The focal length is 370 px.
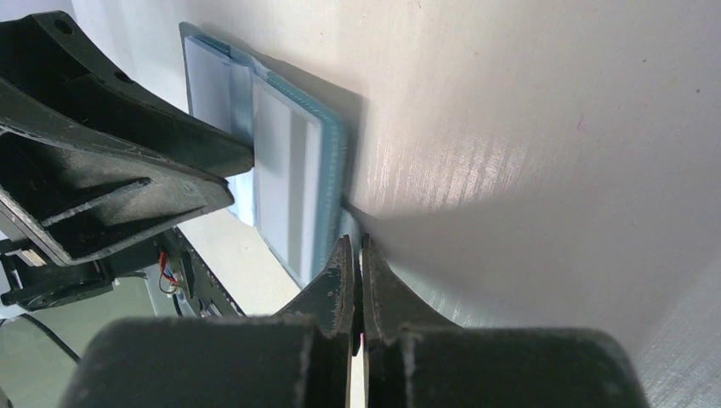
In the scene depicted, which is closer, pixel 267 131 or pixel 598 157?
pixel 598 157

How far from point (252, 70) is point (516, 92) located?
12.4 cm

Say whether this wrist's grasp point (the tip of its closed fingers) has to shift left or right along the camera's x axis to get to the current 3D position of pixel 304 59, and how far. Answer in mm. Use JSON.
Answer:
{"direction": "left", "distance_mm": 22}

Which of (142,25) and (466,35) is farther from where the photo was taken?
(142,25)

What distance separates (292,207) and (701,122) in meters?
0.14

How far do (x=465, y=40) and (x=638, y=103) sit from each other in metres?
0.04

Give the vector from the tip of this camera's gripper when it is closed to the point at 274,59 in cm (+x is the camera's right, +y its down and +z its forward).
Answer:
(-3.9, -8.2, 1.4)

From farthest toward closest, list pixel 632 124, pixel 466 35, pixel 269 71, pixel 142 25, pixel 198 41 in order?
pixel 142 25 → pixel 198 41 → pixel 269 71 → pixel 466 35 → pixel 632 124

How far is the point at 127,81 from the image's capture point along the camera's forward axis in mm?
190

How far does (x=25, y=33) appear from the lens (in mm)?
170

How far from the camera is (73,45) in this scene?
17.9 centimetres

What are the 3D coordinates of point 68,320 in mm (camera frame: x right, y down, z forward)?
(-646, 253, 793)

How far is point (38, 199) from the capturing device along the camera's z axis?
0.16 metres

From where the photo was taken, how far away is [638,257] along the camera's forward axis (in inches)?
3.10

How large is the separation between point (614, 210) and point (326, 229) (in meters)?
0.10

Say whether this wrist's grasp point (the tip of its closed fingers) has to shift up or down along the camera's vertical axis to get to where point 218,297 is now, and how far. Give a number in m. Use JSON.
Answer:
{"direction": "down", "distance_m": 0.076}

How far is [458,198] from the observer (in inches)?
4.35

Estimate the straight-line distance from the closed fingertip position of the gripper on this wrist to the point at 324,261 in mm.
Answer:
26

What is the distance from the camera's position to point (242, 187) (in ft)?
0.71

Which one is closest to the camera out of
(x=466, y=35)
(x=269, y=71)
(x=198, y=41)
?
(x=466, y=35)

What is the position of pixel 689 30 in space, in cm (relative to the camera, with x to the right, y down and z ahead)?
(5.6, -3.0, 6.3)

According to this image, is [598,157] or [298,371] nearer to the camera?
[298,371]

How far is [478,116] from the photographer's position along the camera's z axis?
0.10 meters

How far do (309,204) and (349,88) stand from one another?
2.05 inches

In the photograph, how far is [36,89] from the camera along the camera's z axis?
0.560ft

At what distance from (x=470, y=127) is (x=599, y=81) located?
0.106ft

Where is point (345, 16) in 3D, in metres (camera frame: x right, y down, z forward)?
(-0.006, -0.063, 0.123)
